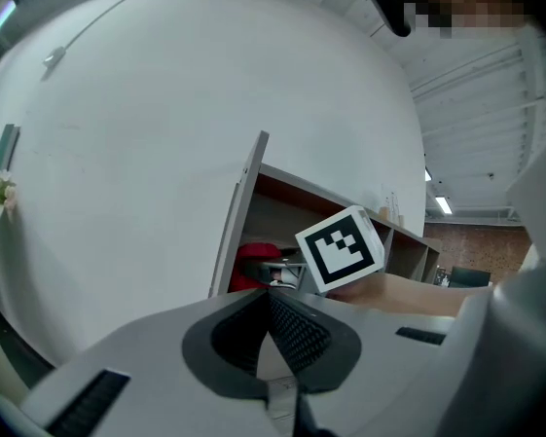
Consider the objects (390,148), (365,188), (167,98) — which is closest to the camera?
(167,98)

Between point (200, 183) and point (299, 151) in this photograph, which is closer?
point (200, 183)

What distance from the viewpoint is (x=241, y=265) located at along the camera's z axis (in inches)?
8.90

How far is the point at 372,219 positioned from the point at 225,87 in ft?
1.470

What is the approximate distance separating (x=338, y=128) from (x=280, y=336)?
1.654 feet

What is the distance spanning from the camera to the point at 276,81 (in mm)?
319

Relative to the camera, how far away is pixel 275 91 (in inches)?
12.54

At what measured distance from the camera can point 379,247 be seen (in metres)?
0.120

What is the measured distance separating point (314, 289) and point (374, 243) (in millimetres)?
73

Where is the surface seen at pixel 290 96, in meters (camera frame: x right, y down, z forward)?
(0.049, -0.336, 0.332)

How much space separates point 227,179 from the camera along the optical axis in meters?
0.289

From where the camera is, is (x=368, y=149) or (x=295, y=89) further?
(x=368, y=149)

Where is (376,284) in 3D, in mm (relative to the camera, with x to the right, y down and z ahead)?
(124, 81, 148)

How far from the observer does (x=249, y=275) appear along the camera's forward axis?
21.5cm

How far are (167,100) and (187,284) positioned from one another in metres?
0.416

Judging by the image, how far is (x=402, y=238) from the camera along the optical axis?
1.284 feet

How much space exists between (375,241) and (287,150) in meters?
0.289

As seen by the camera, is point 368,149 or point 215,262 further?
point 368,149

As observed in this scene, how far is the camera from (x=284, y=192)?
239 millimetres

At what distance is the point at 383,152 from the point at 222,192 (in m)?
0.606

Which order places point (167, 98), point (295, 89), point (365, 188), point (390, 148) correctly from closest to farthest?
point (167, 98) < point (295, 89) < point (365, 188) < point (390, 148)

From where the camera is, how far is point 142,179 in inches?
9.21

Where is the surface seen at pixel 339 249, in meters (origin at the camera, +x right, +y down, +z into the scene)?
(0.062, 0.029, 0.129)
